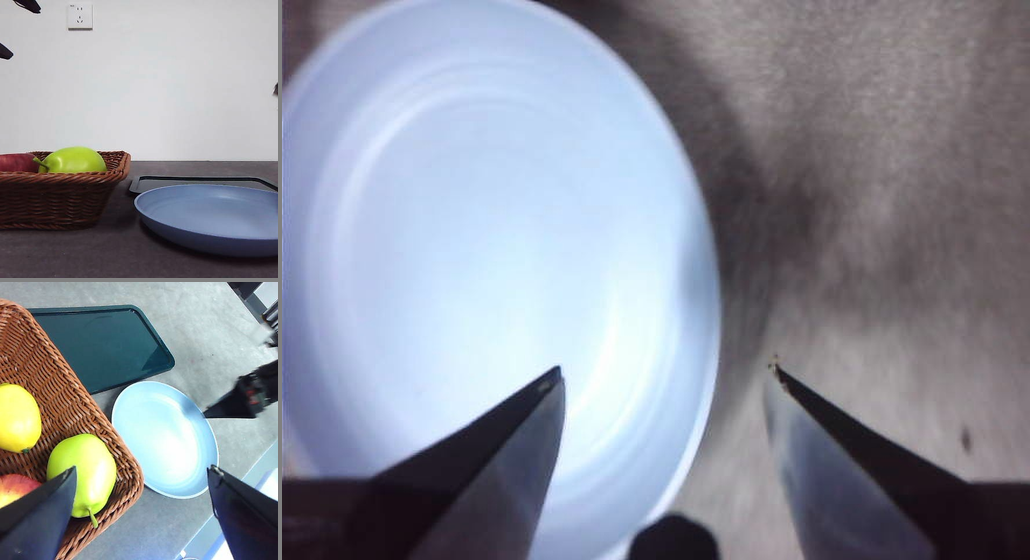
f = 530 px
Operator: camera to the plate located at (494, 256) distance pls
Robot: 19.8 cm
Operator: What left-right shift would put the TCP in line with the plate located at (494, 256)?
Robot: left by 6.5 cm
